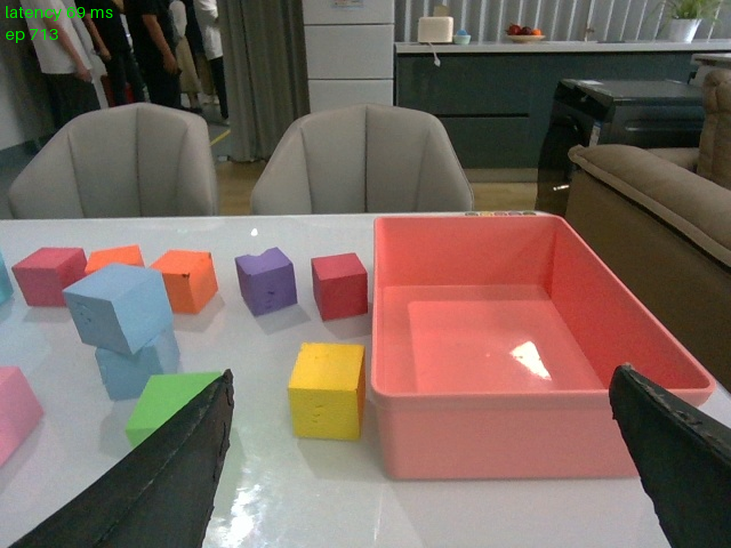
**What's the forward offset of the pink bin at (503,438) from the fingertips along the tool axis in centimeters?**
16.0

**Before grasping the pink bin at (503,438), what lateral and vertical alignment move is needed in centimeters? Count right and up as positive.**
9.5, -20.6

